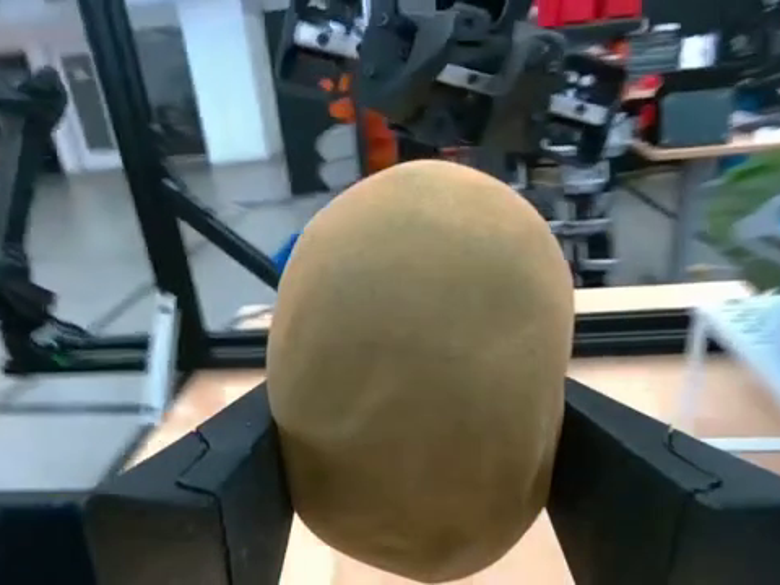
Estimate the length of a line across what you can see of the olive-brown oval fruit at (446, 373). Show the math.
True size: about 4.4 cm
Endpoints: (266, 350), (563, 388)
Size in the image = sqrt((563 - 266)^2 + (388 - 350)^2) = 299 px
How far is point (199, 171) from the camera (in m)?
5.060
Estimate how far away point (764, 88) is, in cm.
233.1
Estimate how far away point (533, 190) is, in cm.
225.1
